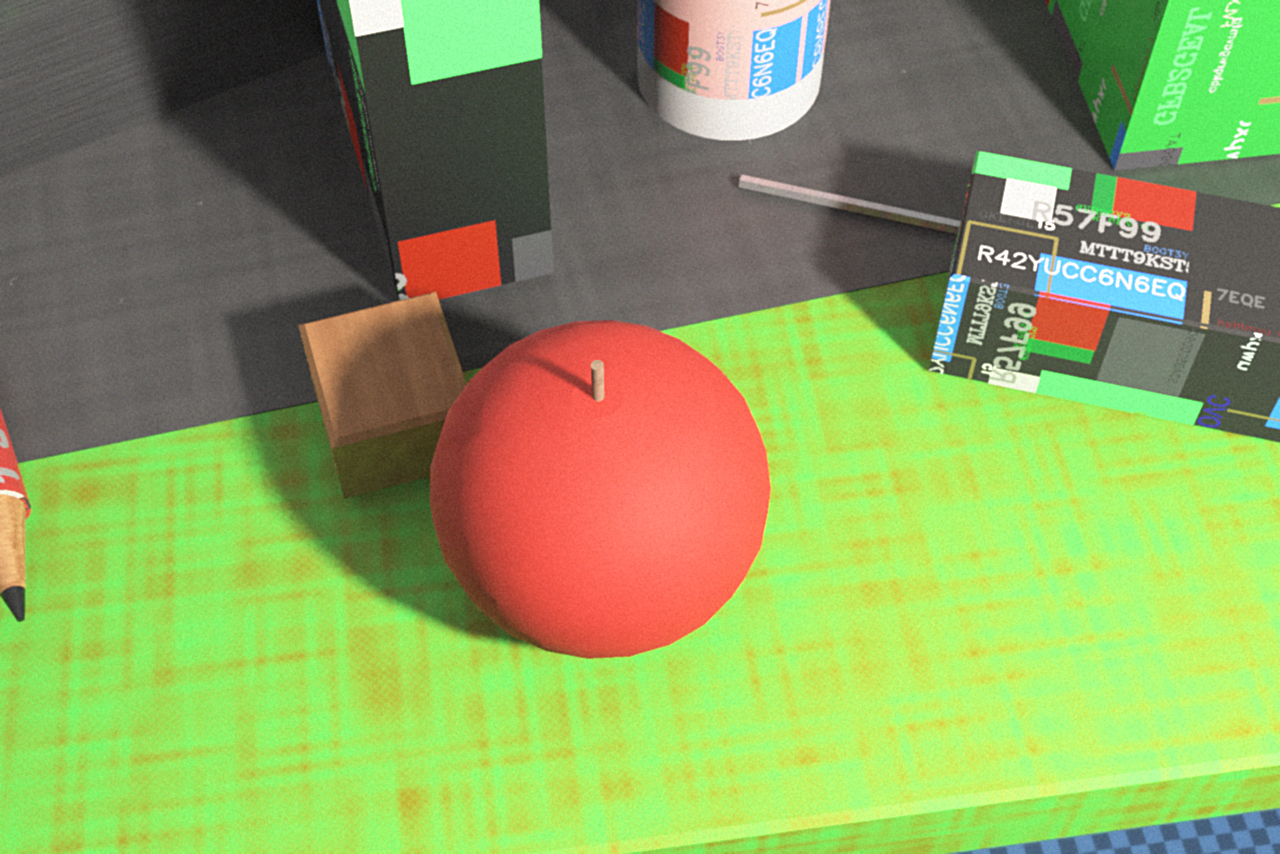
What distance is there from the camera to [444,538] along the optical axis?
0.36m

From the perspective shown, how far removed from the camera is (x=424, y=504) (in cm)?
41.2

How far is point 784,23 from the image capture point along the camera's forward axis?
450 mm

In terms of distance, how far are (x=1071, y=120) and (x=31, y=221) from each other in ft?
0.92

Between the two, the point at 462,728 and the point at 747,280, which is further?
the point at 747,280

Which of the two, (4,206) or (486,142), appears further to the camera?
(4,206)

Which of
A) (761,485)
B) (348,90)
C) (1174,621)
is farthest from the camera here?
(348,90)

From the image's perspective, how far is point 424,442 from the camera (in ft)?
1.32

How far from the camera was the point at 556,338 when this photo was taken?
36.3 cm

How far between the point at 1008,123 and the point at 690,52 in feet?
0.31

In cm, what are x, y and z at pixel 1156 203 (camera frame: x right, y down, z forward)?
(12.3, -5.3, 41.8)

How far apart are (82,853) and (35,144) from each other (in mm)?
200

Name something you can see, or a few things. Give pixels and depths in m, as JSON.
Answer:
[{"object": "block", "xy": [383, 389], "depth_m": 0.401}]

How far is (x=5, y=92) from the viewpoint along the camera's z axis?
45.2cm

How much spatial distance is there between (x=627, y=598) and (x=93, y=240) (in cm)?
19.7

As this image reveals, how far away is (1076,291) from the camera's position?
40.2 centimetres

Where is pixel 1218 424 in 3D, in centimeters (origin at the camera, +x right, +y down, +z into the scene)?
(13.9, -0.1, 42.2)

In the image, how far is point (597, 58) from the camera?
0.50m
